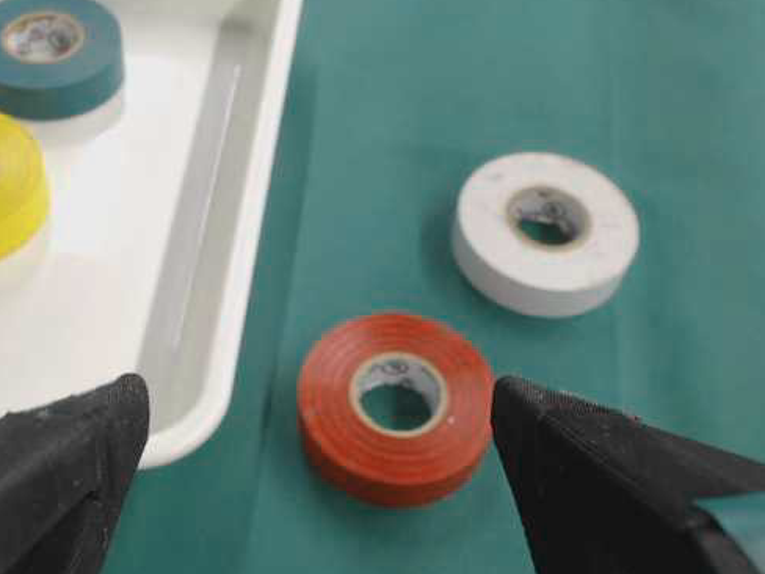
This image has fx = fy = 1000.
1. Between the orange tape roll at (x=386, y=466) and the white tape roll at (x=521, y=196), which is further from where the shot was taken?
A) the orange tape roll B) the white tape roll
B) the white tape roll
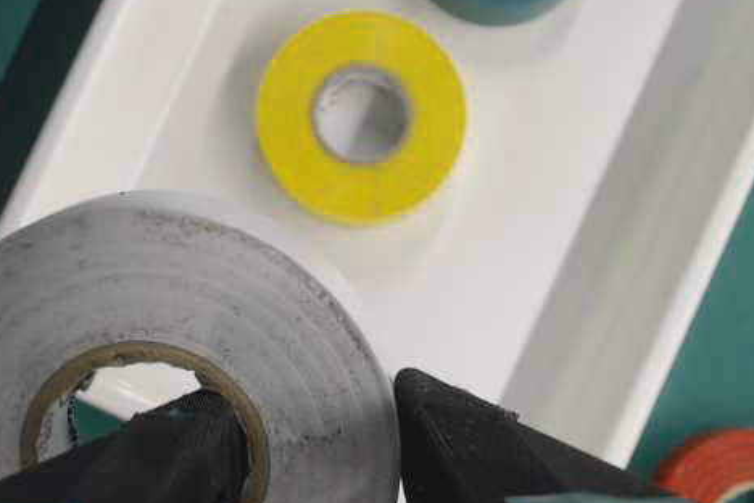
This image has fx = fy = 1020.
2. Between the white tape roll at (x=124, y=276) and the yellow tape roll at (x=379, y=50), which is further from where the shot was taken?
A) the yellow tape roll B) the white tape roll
A) the yellow tape roll
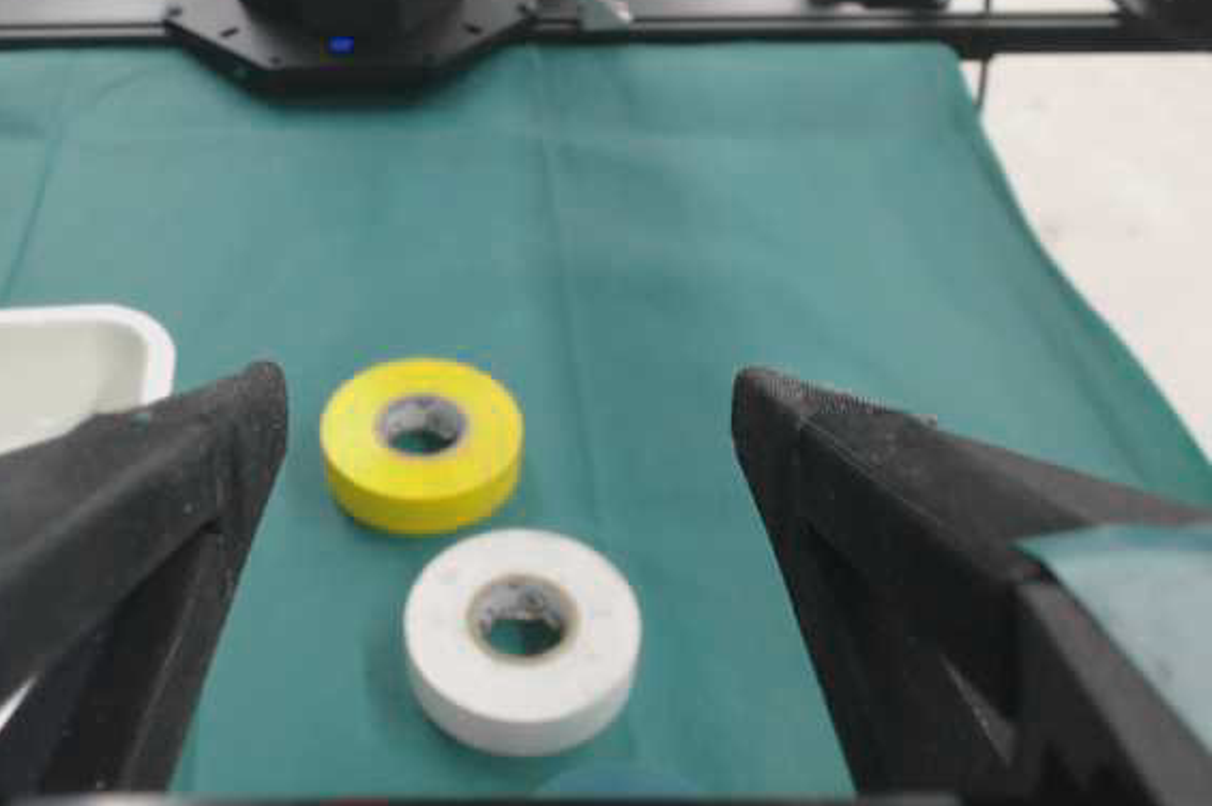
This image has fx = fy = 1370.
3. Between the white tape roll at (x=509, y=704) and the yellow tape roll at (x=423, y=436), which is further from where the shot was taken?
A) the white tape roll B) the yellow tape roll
B) the yellow tape roll
